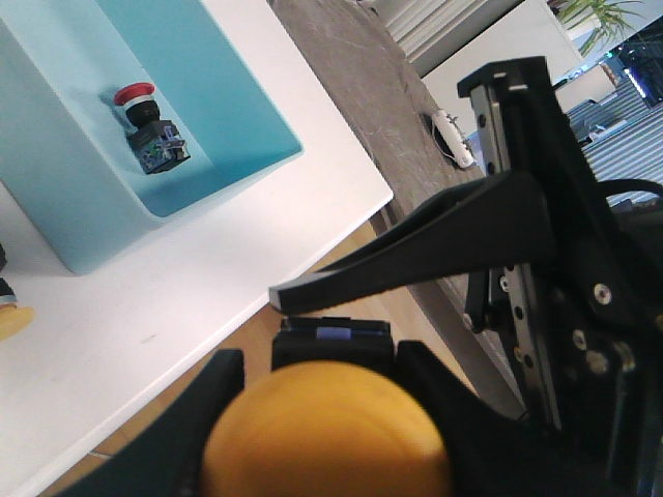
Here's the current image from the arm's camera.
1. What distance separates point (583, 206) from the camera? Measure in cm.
~13.8cm.
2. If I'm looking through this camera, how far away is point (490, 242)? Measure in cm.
~13.3cm.
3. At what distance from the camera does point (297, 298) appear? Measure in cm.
~13.1cm.
